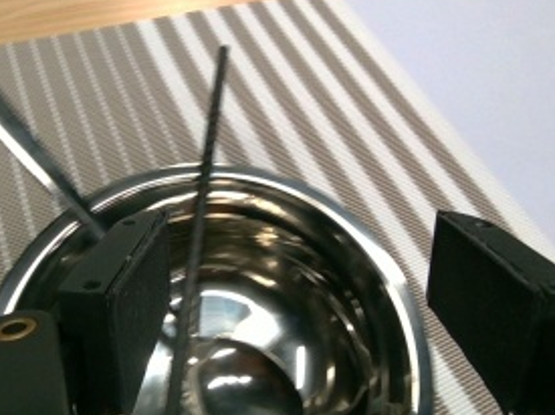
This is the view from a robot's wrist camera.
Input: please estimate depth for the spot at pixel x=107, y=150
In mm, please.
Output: Around 223 mm.
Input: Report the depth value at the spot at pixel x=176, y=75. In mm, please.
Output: About 258 mm.
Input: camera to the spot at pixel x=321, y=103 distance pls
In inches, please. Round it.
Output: 10 in, roughly.
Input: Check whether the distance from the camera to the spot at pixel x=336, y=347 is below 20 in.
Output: yes
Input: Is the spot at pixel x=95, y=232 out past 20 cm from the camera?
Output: no
